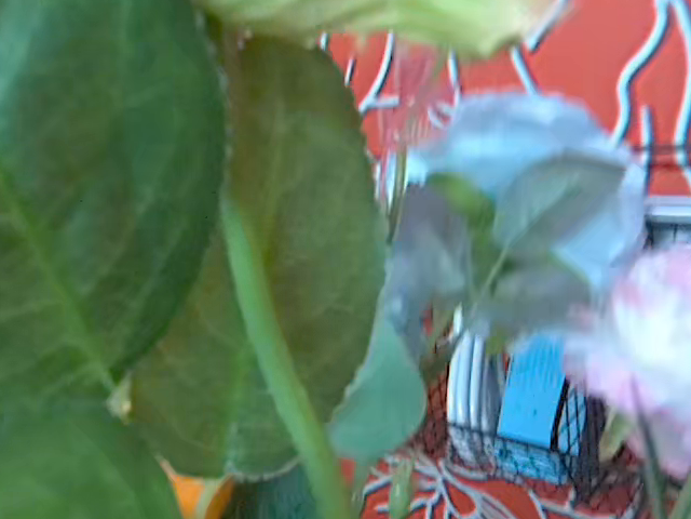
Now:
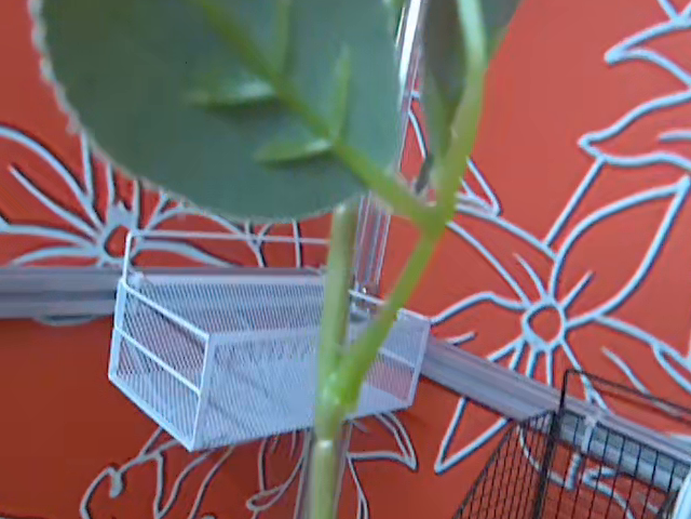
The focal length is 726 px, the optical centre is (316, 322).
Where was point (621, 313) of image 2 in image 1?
[389, 88]
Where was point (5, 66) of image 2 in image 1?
out of view
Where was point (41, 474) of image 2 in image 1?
out of view
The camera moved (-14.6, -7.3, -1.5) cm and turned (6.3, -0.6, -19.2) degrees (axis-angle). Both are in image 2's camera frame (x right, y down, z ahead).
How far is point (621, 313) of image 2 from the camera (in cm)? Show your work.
Match in image 1: (389, 88)
Lens distortion: small, but non-square pixels can throw off triangulation
Depth by eye ≈ 60.1 cm
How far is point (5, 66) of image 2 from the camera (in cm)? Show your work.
Match in image 1: out of view, so can't triangulate
Depth by eye ≈ 52.2 cm
